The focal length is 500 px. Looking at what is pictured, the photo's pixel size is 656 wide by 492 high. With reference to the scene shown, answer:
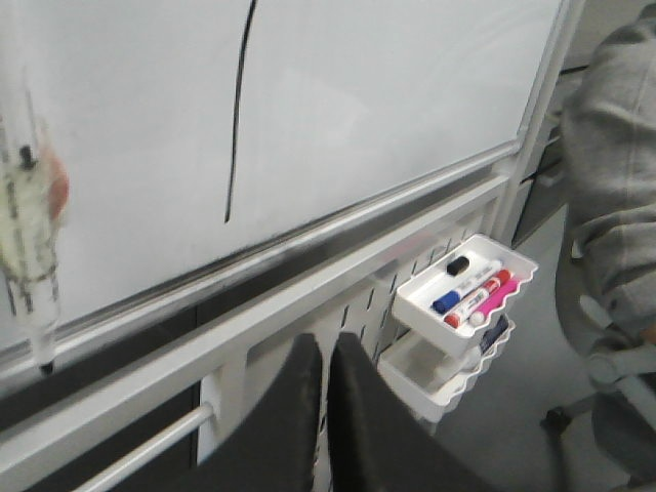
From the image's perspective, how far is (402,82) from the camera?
0.344m

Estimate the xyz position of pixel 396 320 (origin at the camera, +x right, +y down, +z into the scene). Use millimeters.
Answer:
(73, 103, 549)

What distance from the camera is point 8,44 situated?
0.142m

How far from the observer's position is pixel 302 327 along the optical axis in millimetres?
385

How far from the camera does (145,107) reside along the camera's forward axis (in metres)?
0.201

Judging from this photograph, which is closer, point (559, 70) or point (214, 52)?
point (214, 52)

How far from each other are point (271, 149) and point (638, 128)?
514 mm

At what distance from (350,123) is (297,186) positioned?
0.176 feet

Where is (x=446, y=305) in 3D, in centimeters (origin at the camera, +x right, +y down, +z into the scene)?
(12.0, 8.2, 51.8)

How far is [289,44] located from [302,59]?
0.52 inches

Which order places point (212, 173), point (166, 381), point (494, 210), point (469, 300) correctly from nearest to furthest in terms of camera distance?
point (212, 173), point (166, 381), point (469, 300), point (494, 210)

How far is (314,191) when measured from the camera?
1.031 feet

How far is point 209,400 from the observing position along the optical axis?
31.7 cm

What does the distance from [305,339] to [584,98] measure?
0.684m

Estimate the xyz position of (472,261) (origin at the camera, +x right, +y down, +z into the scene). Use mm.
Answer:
(178, 45, 627)

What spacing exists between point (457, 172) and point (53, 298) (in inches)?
15.12

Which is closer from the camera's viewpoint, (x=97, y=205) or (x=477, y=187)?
(x=97, y=205)

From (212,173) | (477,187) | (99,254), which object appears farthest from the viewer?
(477,187)

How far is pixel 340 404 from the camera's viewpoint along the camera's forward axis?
8.9cm

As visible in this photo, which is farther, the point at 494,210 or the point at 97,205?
the point at 494,210

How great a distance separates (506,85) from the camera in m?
0.505

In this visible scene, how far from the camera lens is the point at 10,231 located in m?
0.157

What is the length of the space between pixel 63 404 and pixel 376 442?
21.6cm
